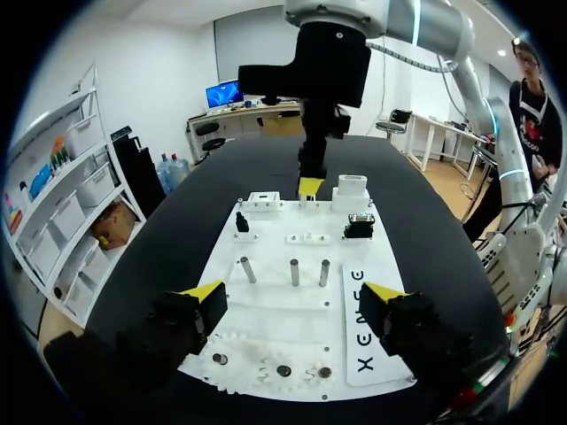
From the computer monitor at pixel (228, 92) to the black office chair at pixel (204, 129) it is 105.7 cm.
